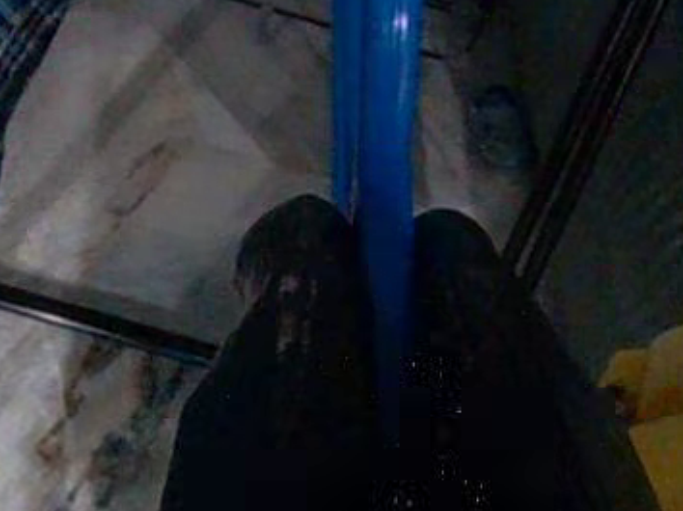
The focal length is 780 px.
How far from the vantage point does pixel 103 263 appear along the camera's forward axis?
2.753 ft

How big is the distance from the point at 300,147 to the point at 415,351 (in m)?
0.92

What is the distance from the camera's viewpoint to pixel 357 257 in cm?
8.4

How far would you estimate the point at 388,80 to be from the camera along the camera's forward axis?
0.08 metres

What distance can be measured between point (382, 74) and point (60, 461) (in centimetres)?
73.0

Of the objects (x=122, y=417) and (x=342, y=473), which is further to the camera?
(x=122, y=417)

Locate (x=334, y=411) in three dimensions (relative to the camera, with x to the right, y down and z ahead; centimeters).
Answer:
(-0.1, 1.3, 6.4)

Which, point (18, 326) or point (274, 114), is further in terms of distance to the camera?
point (274, 114)

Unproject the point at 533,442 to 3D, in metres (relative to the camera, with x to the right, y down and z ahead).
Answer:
(0.015, 0.015, 0.064)

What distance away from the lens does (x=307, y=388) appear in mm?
65

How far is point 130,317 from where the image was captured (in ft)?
2.66

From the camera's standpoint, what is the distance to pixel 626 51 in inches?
23.77

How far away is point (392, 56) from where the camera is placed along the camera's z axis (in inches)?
3.00

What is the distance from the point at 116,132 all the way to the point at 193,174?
111 millimetres

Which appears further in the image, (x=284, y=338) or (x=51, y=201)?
(x=51, y=201)

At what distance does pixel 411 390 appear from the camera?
0.238 ft

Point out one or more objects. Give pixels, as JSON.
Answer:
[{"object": "blue hanger", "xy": [377, 2]}]

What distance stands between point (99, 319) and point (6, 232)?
156 millimetres
